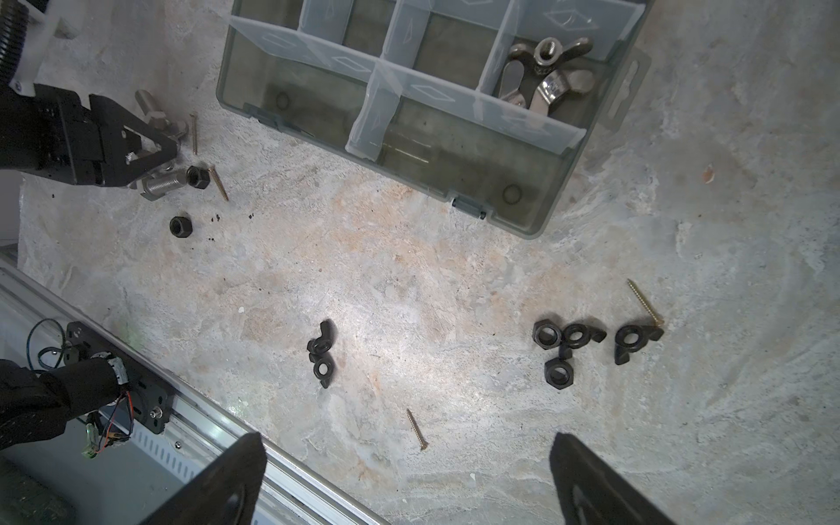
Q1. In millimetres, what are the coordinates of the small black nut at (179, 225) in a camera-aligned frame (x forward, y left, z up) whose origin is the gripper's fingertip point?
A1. (248, 261, 115)

